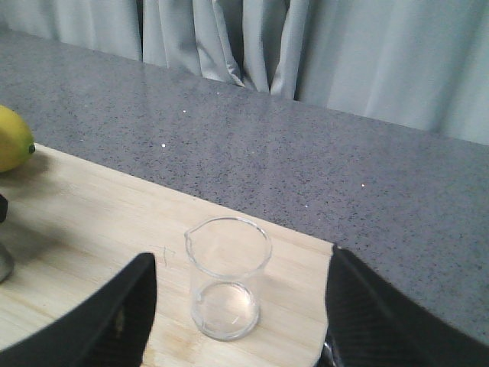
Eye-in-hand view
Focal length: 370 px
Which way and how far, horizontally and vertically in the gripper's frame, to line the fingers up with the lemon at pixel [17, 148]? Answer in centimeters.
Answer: left by 19.6 / down by 2.3
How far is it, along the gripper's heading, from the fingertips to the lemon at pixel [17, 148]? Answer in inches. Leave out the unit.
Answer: 8.6
